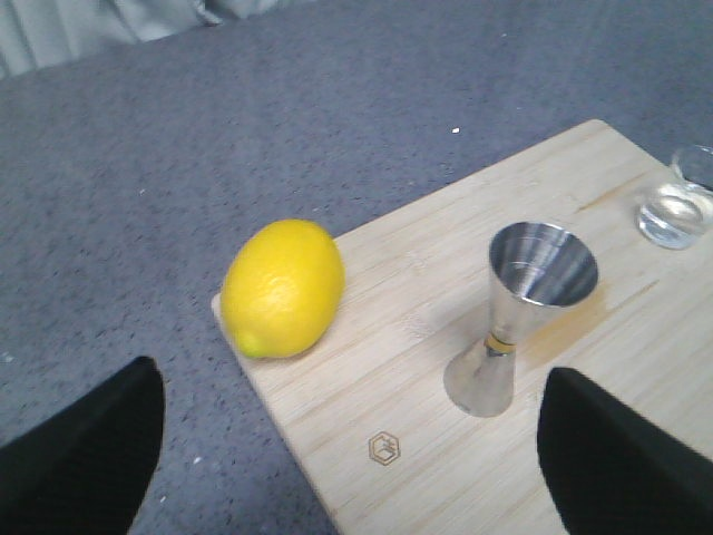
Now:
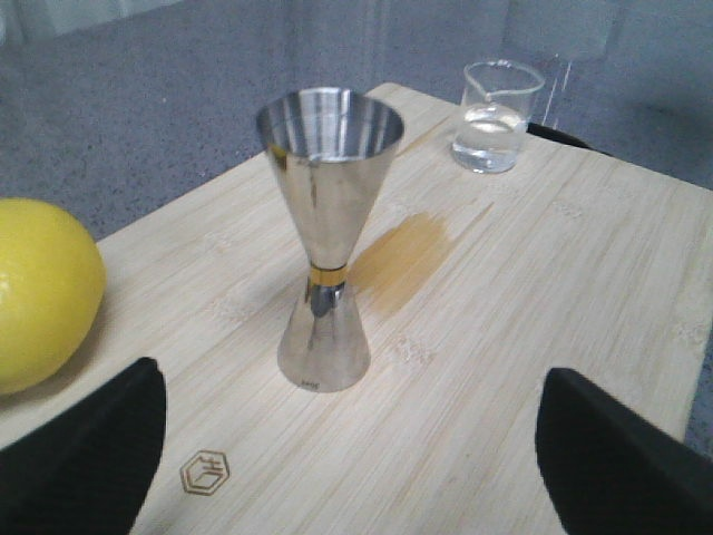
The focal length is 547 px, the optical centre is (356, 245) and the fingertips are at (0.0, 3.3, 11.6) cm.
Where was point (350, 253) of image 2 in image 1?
[523, 336]
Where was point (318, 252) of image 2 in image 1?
[499, 330]
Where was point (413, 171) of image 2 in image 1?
[594, 227]
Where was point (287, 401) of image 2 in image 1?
[446, 413]
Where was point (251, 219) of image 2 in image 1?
[444, 245]
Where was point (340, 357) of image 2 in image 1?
[491, 396]
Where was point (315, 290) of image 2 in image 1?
[488, 349]
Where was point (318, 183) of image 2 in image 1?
[522, 309]
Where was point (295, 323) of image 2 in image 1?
[464, 360]
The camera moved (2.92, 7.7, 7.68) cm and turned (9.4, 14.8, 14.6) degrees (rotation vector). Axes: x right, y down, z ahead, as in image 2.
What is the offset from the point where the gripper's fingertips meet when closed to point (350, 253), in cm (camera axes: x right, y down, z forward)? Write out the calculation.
Same point in image 1: (523, 336)
Lens distortion: small
Corrected for the turn = (523, 336) rotated by (-9.4, -14.8, -14.6) degrees = (409, 397)
Shift in y = 397 − 253 = 144 px
Pixels from centre = 397 − 245 = 152 px
Depth = (focal length × move down − pixels from centre × move ahead) / shift = (547 × 7.7 − 152 × 7.68) / 144 = (4211.9 − 1167.36) / 144 = 3044.54 / 144 = 21.1 cm
Right of the camera = (x − centre x) × depth / focal length = (350 − 356) × 21.1 / 547 = -0.2 cm
Down from the camera = (y − centre y) × depth / focal length = (253 − 245) × 21.1 / 547 = 0.3 cm
Offset = (right, down, depth) − fingertips = (-0.2, 0.3, 21.1) − (0.0, 3.3, 11.6) = (-0.2, -3.0, 9.5) cm
Between the fingers? no
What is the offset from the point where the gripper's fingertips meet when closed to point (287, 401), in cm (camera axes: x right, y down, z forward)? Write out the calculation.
Same point in image 1: (446, 413)
Lens distortion: small
Corrected for the turn = (446, 413) rotated by (-9.4, -14.8, -14.6) degrees = (359, 500)
Shift in y = 500 − 401 = 99 px
Pixels from centre = 500 − 245 = 255 px
Depth = (focal length × move down − pixels from centre × move ahead) / shift = (547 × 7.7 − 255 × 7.68) / 99 = (4211.9 − 1958.4) / 99 = 2253.5 / 99 = 22.8 cm
Right of the camera = (x − centre x) × depth / focal length = (287 − 356) × 22.8 / 547 = -2.9 cm
Down from the camera = (y − centre y) × depth / focal length = (401 − 245) × 22.8 / 547 = 6.5 cm
Offset = (right, down, depth) − fingertips = (-2.9, 6.5, 22.8) − (0.0, 3.3, 11.6) = (-2.9, 3.2, 11.2) cm
Between the fingers? no
